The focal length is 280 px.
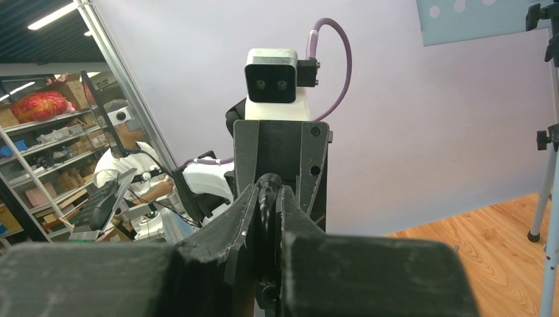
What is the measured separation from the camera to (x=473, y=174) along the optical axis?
773mm

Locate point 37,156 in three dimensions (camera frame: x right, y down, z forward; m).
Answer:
(-3.180, -0.001, 3.728)

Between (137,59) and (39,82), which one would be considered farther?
(39,82)

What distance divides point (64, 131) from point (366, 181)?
182.99 inches

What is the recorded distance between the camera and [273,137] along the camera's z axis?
23.5cm

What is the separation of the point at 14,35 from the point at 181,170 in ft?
14.769

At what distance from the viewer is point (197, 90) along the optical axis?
0.767 metres

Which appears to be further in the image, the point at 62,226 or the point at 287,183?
the point at 62,226

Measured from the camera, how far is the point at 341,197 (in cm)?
82.9

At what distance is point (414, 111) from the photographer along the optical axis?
735 mm

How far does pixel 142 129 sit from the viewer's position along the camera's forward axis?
2.609ft

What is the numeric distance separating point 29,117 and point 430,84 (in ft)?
15.949

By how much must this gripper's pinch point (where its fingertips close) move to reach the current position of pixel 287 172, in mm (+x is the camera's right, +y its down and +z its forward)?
(15, -6, 84)

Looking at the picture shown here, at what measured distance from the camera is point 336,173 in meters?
0.807

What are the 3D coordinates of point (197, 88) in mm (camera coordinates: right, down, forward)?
(-214, -184, 765)

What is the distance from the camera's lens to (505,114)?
2.356 feet

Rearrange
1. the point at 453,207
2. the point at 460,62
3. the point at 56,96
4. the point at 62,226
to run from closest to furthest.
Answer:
the point at 460,62 → the point at 453,207 → the point at 62,226 → the point at 56,96

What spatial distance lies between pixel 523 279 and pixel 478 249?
99 mm

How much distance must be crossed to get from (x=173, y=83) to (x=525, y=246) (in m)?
0.914

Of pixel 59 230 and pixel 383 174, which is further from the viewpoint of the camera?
pixel 59 230

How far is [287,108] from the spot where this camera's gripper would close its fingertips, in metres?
0.117

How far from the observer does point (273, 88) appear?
0.785 feet

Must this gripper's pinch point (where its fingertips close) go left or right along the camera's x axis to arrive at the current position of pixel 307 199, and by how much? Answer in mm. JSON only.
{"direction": "right", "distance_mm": 27}

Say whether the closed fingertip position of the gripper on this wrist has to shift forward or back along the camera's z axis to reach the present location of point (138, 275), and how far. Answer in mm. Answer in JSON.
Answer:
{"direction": "back", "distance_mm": 116}

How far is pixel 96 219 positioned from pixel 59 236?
3861 millimetres

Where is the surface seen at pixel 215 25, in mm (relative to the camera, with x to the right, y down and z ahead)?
(-153, -331, 710)

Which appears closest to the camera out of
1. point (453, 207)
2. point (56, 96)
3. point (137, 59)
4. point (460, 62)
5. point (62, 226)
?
point (460, 62)
